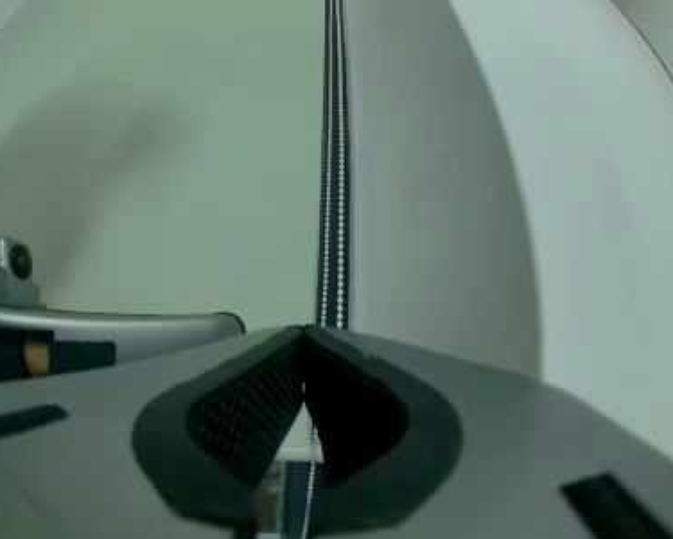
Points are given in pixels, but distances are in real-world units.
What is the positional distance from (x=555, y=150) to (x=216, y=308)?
256 mm

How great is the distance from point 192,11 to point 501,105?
468 mm

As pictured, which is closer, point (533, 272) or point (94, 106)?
point (533, 272)

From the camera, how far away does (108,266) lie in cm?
21.1

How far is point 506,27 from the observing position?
93mm

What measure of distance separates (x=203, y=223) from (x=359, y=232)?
153 millimetres

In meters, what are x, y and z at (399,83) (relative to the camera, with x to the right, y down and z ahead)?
(0.049, -0.130, 0.163)

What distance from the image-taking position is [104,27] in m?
0.218

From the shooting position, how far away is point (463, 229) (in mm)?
110

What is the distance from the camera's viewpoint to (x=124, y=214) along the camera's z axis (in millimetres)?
218

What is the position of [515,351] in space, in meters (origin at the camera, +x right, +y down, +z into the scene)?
(0.059, 0.029, 0.085)

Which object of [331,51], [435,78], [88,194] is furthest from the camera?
[331,51]

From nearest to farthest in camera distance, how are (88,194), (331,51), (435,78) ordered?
1. (435,78)
2. (88,194)
3. (331,51)

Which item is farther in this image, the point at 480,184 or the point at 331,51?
the point at 331,51

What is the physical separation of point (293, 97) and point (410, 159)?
205 mm

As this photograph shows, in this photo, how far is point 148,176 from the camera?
0.227 m

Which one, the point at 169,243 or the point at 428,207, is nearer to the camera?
the point at 428,207

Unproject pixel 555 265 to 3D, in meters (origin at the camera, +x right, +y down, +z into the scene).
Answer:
(0.066, 0.002, 0.073)

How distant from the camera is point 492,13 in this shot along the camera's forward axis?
92 mm

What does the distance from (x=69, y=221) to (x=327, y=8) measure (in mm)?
490

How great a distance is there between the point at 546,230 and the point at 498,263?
2.0cm

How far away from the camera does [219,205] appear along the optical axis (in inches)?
9.61

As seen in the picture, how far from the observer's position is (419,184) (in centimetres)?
14.9
